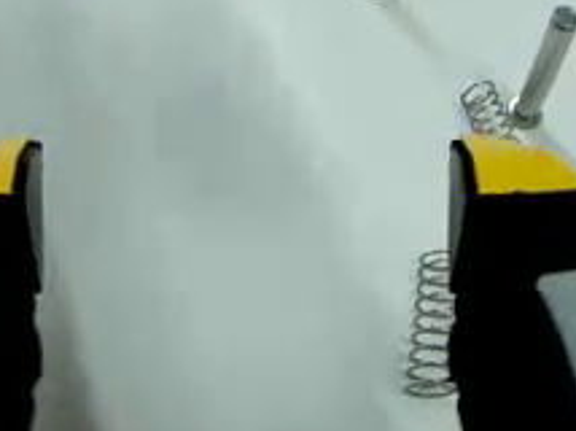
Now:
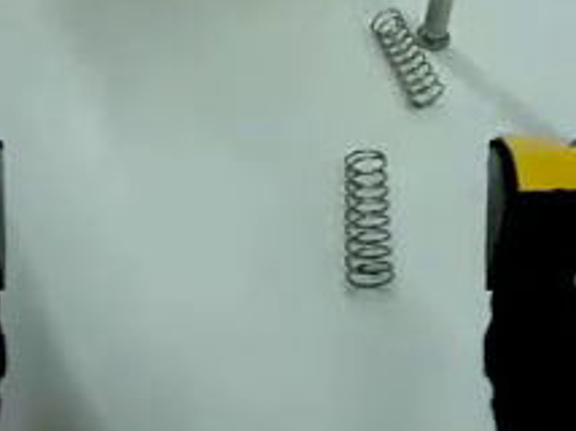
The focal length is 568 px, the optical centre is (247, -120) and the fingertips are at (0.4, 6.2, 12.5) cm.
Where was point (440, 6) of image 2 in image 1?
[538, 84]
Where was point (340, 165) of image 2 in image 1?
[409, 263]
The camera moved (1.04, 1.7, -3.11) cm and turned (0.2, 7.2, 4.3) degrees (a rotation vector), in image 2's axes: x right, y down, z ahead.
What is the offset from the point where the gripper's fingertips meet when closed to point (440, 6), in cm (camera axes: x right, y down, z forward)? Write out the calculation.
Match in image 1: (538, 84)
Lens distortion: too large to triangulate
Depth ≈ 23.8 cm
Right of the camera ≈ 8.6 cm
Down from the camera ≈ 5.6 cm
From the fingertips = (right, down, depth) - fingertips = (8.6, 5.6, 23.8) - (0.4, 6.2, 12.5) = (8.2, -0.6, 11.3) cm
Would closing now pinch that exact spot? no
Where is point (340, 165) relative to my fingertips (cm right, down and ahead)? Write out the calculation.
Match in image 1: (409, 263)
Lens distortion: too large to triangulate
Depth ≈ 19.4 cm
Right of the camera ≈ 3.5 cm
Down from the camera ≈ 10.8 cm
From the fingertips = (right, down, depth) - fingertips = (3.5, 10.8, 19.4) - (0.4, 6.2, 12.5) = (3.1, 4.6, 6.9) cm
Would closing now pinch that exact spot? no
